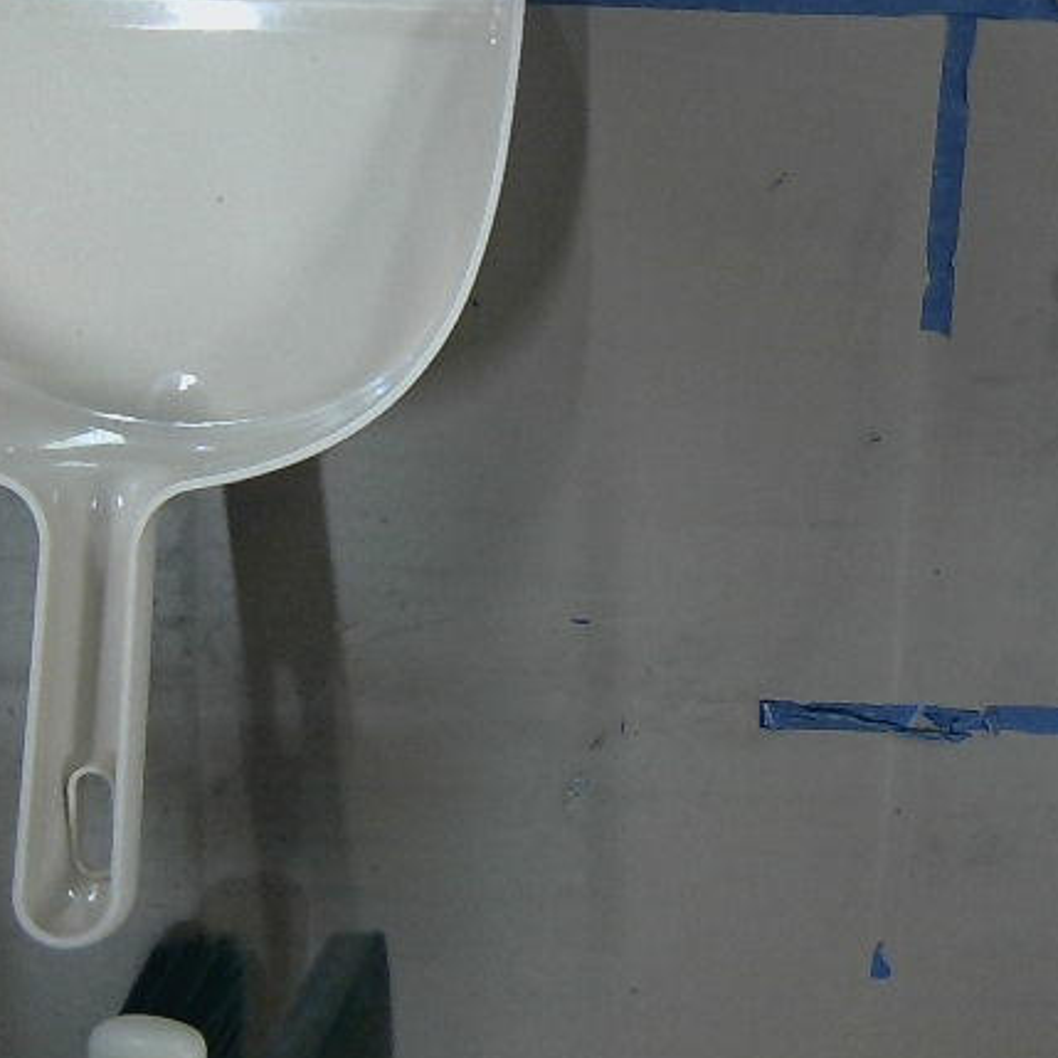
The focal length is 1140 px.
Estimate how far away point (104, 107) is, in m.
0.37
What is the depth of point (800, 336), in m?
0.38
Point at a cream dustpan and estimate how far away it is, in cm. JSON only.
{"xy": [173, 198], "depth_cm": 37.2}
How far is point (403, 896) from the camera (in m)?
0.42
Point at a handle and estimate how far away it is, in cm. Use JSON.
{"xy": [80, 820], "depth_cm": 32.4}
